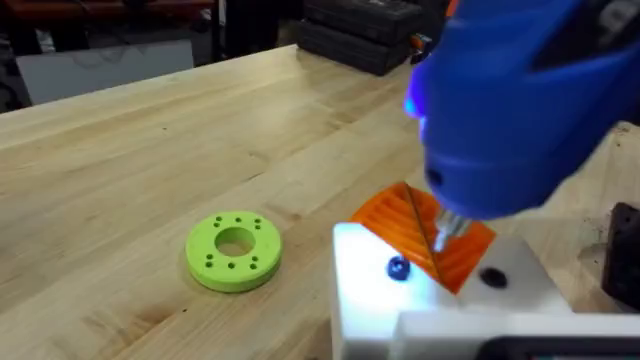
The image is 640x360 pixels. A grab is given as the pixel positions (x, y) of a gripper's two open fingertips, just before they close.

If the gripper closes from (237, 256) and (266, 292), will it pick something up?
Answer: Yes

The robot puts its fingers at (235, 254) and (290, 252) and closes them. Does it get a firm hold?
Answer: Yes

